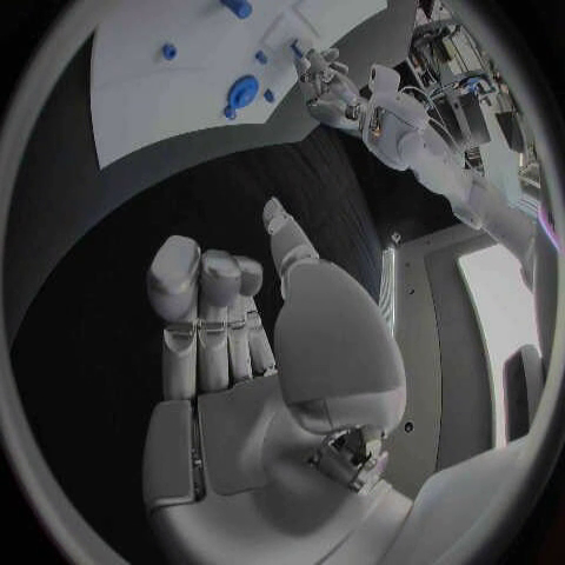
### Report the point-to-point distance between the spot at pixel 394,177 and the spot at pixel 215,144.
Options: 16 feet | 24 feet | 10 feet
10 feet

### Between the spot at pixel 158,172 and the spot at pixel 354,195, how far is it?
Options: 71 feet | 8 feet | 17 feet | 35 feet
8 feet

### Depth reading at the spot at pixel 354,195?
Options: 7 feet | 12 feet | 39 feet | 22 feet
7 feet

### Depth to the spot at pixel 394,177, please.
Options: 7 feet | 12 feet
7 feet

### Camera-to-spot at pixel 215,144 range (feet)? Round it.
1 foot

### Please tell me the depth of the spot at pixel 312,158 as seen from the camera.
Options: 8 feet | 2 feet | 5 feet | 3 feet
5 feet

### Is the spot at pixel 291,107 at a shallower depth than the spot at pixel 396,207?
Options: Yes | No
Yes

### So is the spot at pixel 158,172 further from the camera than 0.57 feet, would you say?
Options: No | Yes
Yes

